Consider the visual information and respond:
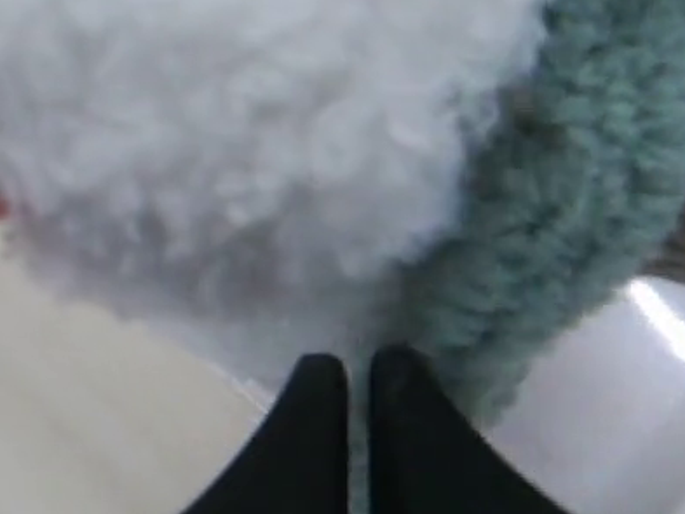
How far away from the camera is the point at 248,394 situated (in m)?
0.246

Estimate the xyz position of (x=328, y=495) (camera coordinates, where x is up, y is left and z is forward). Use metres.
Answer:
(-0.022, 0.001, 0.082)

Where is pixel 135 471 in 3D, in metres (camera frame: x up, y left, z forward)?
(-0.062, 0.060, 0.253)

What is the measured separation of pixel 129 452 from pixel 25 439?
1.34 inches

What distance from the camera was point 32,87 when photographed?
8.3 cm

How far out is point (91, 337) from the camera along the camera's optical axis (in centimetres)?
25.7

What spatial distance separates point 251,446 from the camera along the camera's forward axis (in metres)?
0.090

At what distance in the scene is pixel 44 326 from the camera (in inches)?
10.24

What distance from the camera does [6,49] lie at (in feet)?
0.262

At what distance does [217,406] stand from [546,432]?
92 mm

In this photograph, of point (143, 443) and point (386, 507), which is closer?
point (386, 507)

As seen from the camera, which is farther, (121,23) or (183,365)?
(183,365)

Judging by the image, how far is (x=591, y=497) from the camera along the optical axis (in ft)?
0.760

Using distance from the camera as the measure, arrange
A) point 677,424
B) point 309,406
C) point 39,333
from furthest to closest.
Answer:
point 39,333 → point 677,424 → point 309,406

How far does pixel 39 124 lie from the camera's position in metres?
0.086

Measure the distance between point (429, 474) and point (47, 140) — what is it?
0.051 m

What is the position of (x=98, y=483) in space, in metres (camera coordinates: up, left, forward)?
(-0.066, 0.072, 0.255)

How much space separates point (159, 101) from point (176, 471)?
0.605 feet

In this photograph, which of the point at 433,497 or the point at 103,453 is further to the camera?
the point at 103,453

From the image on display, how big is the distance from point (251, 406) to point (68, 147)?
6.62 inches

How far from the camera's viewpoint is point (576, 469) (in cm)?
23.3

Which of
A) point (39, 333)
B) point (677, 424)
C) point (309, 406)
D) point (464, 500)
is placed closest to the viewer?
point (464, 500)

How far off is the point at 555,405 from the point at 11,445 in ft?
0.525
